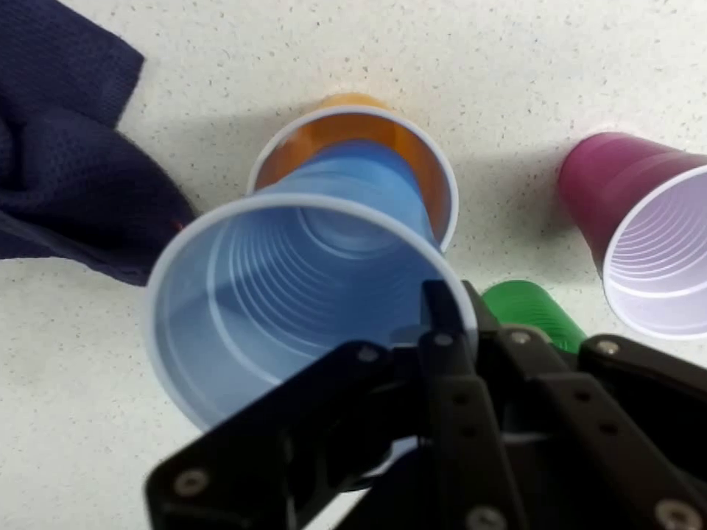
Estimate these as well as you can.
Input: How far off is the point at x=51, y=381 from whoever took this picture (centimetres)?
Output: 44.4 cm
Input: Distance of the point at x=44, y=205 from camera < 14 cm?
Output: Nope
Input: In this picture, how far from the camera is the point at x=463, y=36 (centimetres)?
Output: 31.7 cm
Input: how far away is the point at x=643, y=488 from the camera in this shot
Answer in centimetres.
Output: 7.4 cm
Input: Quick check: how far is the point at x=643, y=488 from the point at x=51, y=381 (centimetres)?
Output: 47.4 cm
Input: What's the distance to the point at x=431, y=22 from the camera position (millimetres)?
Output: 314 mm
